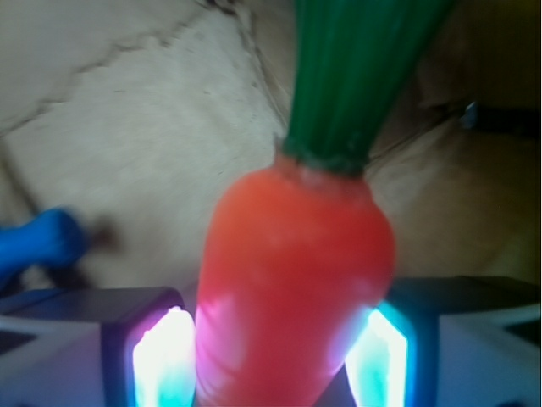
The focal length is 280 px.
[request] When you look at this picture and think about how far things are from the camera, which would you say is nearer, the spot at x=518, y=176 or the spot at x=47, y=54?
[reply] Pretty sure it's the spot at x=47, y=54.
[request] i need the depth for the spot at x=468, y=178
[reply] I'd say 119 millimeters.
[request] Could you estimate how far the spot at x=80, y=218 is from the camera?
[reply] 106 millimeters.
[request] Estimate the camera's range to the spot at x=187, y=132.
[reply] 107 millimeters.
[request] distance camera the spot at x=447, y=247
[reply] I'd say 121 millimeters.
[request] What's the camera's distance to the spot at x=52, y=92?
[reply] 100 millimeters from the camera.
